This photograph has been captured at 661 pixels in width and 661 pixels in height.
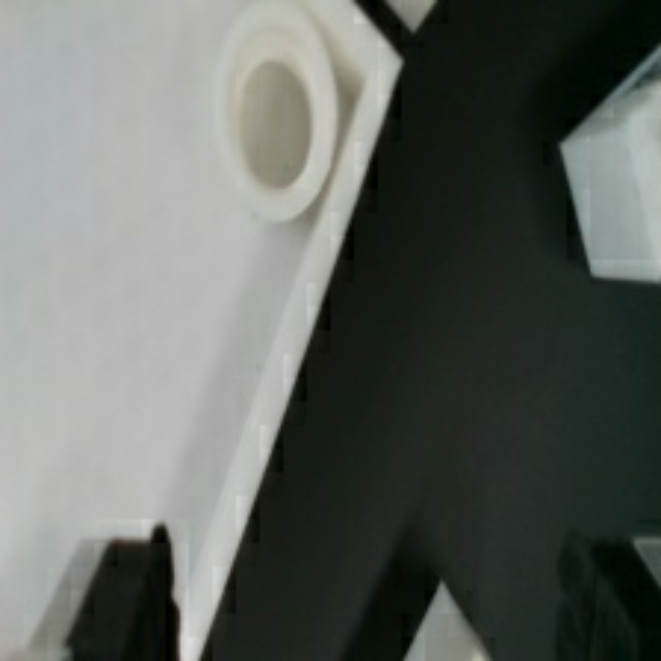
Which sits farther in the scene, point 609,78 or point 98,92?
point 609,78

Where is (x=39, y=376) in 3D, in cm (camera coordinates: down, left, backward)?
(0.9, 9.2, -14.5)

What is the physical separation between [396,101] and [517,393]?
7.4 centimetres

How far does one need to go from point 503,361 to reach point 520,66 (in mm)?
59

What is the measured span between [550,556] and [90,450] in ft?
0.535

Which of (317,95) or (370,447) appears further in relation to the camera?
(370,447)

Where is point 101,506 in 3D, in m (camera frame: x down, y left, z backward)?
(0.033, 0.075, -0.150)

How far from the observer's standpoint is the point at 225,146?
0.141m

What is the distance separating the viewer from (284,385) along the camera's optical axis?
0.492ft

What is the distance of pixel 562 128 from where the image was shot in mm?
168

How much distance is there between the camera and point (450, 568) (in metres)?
0.170

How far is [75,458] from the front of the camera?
0.486 ft

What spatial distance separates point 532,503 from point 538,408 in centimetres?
2.0

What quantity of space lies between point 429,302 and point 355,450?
39 millimetres

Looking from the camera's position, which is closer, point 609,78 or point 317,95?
point 317,95

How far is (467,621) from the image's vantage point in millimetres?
172

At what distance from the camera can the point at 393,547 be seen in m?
0.166

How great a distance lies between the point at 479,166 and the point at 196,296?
0.329ft

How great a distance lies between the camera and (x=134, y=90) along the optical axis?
145mm

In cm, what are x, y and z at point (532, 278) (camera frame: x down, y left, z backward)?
(-0.9, -7.2, -16.9)

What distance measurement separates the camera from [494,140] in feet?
0.541
